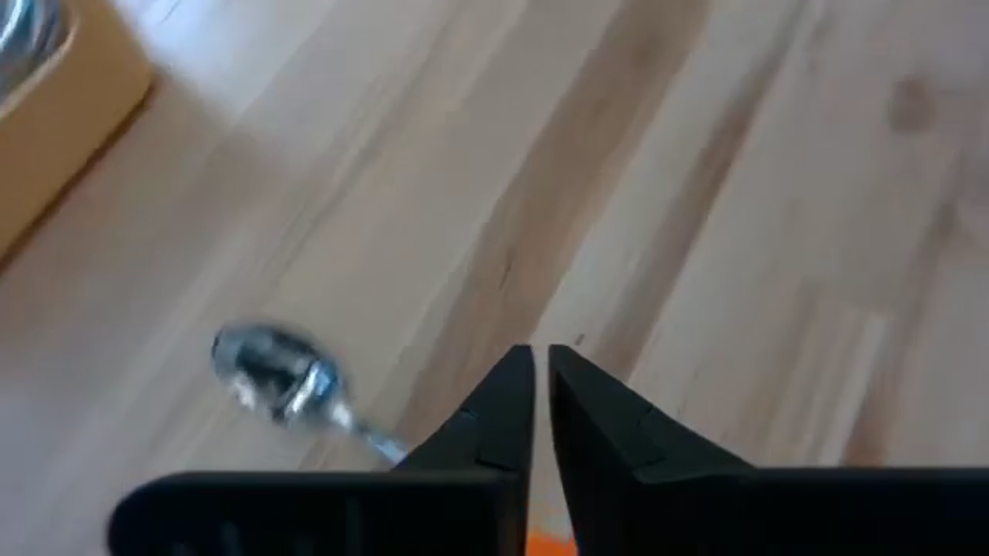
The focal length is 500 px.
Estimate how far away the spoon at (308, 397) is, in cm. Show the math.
Physical span: about 3.1 cm
Edge pixels: (294, 426), (330, 357)
Span in the image = sqrt((330 - 294)^2 + (426 - 357)^2) = 78 px
Depth = focal length * physical span / span in the image = 500 * 3.1 / 78 = 19.9 cm
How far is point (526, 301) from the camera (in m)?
0.22
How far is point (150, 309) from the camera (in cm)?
22.0
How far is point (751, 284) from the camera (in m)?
0.22
